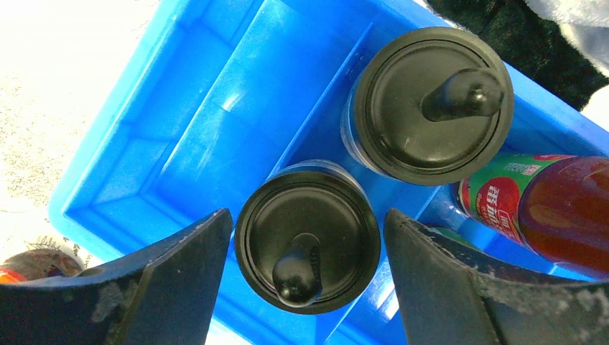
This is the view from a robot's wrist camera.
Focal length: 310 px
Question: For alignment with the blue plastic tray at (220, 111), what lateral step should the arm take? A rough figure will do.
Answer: 7 cm left

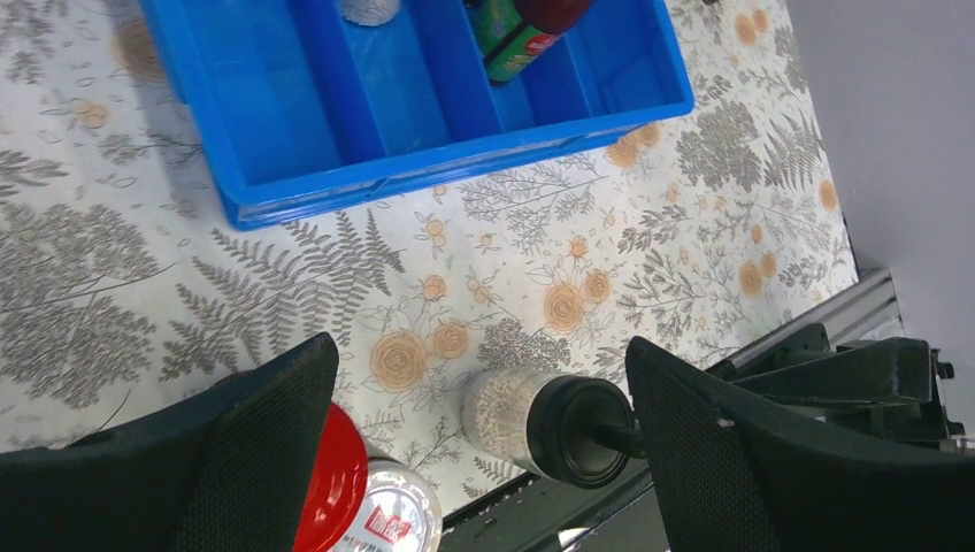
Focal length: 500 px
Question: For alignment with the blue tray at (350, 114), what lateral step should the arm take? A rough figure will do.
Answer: 9 cm left

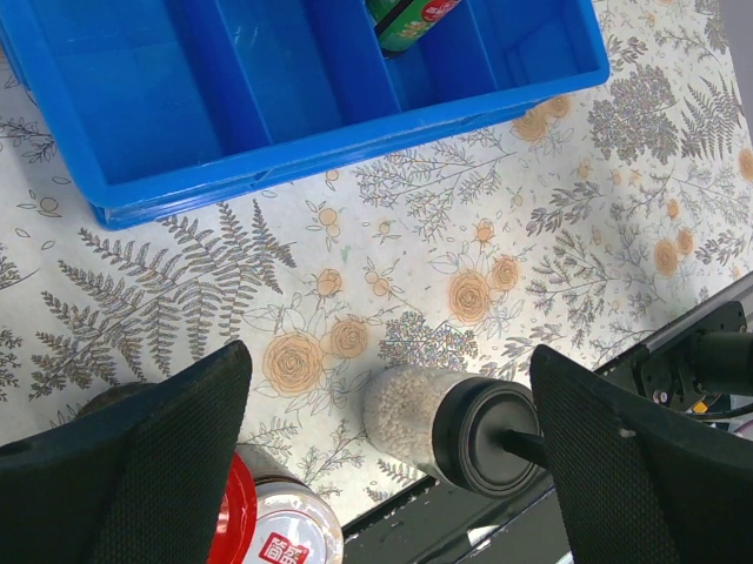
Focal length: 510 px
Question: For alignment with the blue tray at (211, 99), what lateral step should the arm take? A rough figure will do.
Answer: 11 cm left

